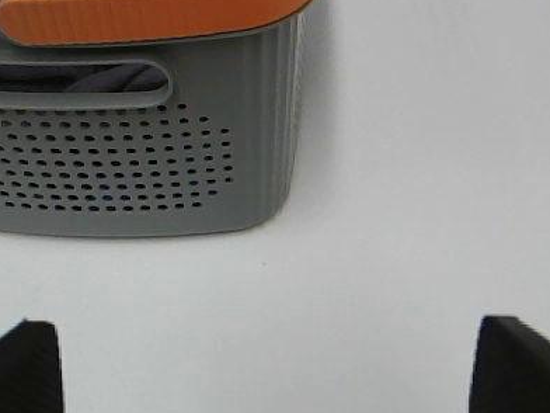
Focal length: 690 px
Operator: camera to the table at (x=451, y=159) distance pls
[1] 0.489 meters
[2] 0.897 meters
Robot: [1] 0.489 meters
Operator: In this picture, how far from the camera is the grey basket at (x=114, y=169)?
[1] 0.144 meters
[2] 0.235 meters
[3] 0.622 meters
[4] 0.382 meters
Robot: [4] 0.382 meters
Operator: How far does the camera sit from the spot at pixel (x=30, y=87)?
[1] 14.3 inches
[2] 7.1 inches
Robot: [1] 14.3 inches
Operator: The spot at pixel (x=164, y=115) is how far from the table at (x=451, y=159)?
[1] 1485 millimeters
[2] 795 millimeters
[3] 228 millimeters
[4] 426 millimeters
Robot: [3] 228 millimeters
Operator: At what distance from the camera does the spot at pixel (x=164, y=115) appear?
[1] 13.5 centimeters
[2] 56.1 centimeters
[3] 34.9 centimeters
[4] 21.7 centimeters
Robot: [3] 34.9 centimeters
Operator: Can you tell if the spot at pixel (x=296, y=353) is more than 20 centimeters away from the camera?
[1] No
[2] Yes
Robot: [2] Yes
